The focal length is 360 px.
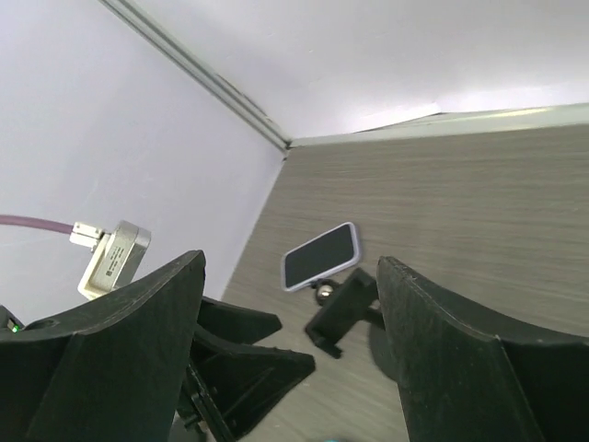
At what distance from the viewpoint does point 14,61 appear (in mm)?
543

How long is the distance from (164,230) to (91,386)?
68.9 centimetres

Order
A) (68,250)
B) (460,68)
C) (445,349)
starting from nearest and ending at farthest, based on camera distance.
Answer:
(445,349), (460,68), (68,250)

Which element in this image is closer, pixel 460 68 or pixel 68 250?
pixel 460 68

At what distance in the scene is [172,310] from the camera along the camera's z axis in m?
0.11

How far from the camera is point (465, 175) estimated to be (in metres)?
0.49

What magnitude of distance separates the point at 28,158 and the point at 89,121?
0.367ft

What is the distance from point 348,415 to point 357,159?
41.2 cm

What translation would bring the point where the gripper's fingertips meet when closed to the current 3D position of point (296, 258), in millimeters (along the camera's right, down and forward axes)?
(4, 47, 476)

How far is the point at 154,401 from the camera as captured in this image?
3.91 inches

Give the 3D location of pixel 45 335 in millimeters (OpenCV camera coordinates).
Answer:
(-44, 20, 63)

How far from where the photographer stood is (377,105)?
63.5cm

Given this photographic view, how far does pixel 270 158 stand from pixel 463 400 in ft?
2.71

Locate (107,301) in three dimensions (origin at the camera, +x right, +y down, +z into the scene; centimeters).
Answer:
(-4.8, 2.1, 9.2)

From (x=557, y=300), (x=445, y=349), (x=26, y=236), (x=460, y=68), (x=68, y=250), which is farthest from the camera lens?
(x=68, y=250)

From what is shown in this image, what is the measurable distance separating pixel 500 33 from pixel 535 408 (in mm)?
479

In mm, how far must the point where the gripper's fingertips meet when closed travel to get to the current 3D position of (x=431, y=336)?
71

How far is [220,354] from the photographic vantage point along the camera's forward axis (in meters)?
0.23

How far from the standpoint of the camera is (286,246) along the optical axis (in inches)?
26.54

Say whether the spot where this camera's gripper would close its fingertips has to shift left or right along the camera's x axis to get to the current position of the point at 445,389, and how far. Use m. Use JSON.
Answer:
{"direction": "right", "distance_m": 0.037}

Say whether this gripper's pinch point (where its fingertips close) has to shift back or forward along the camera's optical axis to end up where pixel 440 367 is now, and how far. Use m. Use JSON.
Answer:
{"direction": "back", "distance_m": 0.065}

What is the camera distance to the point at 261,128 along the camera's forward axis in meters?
0.83

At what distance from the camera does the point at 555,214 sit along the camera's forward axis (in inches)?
15.53

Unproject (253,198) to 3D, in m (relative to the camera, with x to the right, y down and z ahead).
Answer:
(-0.100, -0.052, 0.852)

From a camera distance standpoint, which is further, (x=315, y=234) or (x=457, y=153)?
(x=315, y=234)

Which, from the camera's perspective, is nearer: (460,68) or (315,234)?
(460,68)
